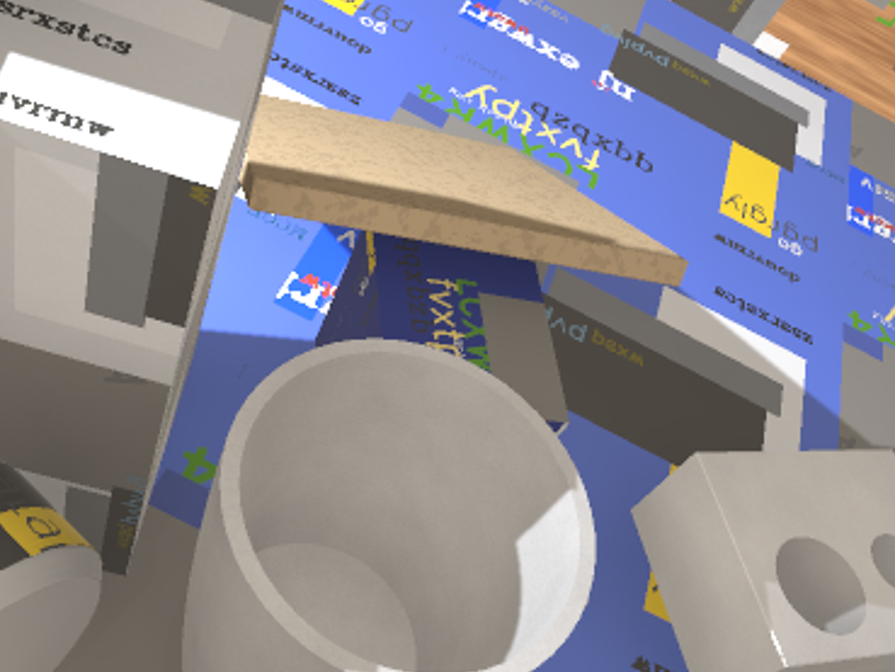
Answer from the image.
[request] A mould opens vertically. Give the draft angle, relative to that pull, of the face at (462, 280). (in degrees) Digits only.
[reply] 90
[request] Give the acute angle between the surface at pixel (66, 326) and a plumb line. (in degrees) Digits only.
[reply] 0
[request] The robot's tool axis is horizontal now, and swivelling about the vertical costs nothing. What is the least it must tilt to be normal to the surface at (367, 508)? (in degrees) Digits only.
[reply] 5
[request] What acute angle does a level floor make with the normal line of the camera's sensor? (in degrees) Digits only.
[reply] 46
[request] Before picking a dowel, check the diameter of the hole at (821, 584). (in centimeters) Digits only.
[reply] 3.2
